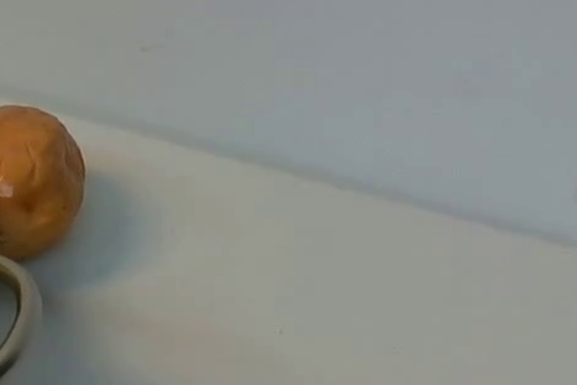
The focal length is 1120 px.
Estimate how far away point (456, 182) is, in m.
0.607
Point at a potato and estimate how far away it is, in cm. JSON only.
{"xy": [17, 164], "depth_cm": 49.9}
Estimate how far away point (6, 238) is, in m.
0.504
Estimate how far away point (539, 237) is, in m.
0.613
